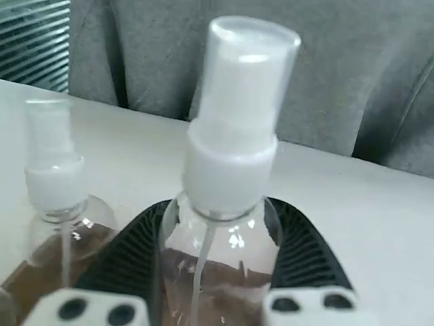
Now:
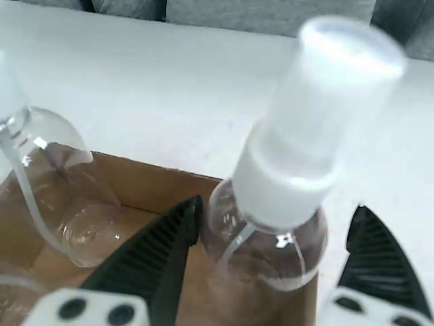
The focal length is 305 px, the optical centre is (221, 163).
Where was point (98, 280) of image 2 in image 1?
on the gripper
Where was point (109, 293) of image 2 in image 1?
on the gripper
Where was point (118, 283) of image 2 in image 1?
on the gripper
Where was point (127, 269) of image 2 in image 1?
on the gripper
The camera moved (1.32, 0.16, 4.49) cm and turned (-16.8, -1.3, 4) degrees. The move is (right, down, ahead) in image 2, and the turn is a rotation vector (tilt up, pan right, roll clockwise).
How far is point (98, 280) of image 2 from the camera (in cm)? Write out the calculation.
In image 1: it moves with the camera, so can't triangulate
Depth by eye ~ 8.2 cm
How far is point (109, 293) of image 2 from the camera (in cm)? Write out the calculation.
In image 1: it moves with the camera, so can't triangulate
Depth by eye ~ 8.0 cm
